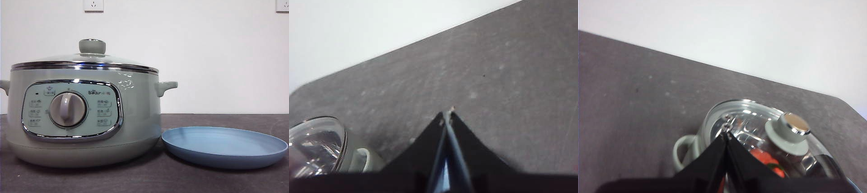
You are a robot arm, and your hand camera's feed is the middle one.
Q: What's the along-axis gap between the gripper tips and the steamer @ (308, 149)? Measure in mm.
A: 268
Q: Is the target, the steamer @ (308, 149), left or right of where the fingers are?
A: left
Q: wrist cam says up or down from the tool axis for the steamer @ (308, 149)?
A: down
